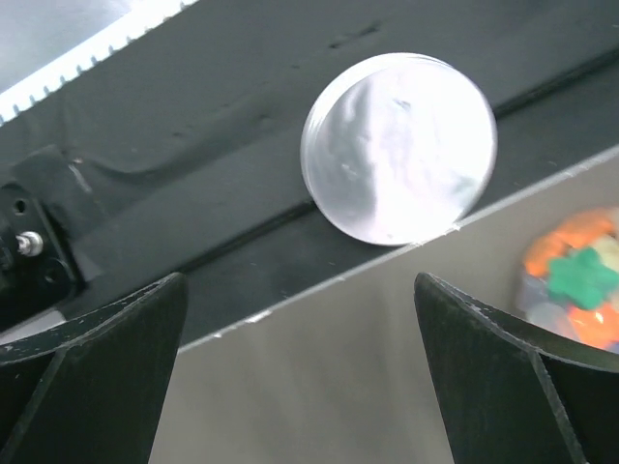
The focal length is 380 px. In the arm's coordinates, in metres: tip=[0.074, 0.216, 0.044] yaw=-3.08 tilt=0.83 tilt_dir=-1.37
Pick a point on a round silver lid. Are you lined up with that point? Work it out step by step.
Round silver lid: at (398, 147)
Spot straight below the gripper: (314, 270)
Offset right in the picture ≈ 0.040 m
Offset up in the picture ≈ 0.059 m
Picture right, in the arm's axes = (cos(yaw), sin(yaw)) = (cos(-3.08), sin(-3.08)) = (-0.998, -0.062)
Picture up, in the arm's axes = (-sin(yaw), cos(yaw)) = (0.062, -0.998)
Move = offset right * picture right + offset up * picture up = 0.040 * (-0.998, -0.062) + 0.059 * (0.062, -0.998) = (-0.036, -0.061) m
Target = tip + move = (0.074, 0.216) + (-0.036, -0.061) = (0.038, 0.155) m
Length of the move = sqrt((-0.036)^2 + (-0.061)^2) = 0.071 m
Lined up (within 0.02 m)? 0.071 >= 0.02, so no
